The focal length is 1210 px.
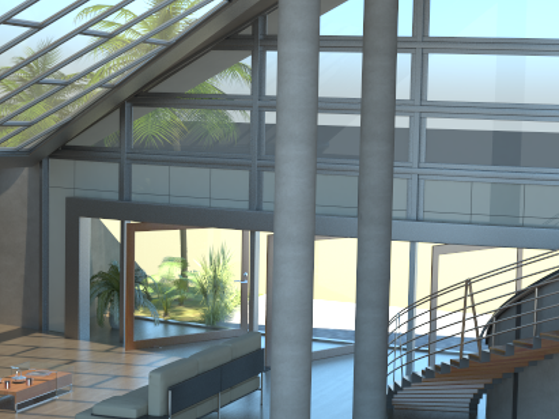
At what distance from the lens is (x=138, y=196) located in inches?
764

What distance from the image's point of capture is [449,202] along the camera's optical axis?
1697 centimetres

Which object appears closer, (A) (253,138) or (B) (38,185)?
(A) (253,138)

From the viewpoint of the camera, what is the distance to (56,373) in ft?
52.2

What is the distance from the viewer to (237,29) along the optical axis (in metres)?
18.2

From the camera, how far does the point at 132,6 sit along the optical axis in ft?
50.0

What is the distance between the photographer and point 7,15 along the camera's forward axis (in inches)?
544

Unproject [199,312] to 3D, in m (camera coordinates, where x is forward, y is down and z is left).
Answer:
(19.81, 1.66, 1.28)

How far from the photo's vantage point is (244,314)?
66.8 ft

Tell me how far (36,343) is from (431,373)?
8.81 metres

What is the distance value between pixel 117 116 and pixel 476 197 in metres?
6.09

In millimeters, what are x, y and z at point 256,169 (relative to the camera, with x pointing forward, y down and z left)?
(18190, -596, 331)

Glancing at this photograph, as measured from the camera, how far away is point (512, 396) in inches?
528

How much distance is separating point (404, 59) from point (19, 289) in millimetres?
8004

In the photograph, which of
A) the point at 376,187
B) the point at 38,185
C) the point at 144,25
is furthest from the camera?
the point at 38,185

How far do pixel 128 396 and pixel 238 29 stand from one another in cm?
669

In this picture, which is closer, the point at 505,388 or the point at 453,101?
the point at 505,388

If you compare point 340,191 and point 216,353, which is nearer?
point 216,353

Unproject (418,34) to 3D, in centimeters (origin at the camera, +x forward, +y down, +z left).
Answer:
(1694, -247, -195)

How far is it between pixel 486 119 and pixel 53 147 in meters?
7.21

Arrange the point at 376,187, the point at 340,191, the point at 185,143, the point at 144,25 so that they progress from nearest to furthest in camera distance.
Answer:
the point at 376,187
the point at 144,25
the point at 340,191
the point at 185,143

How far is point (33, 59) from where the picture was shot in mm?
15532

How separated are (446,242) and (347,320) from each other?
280cm
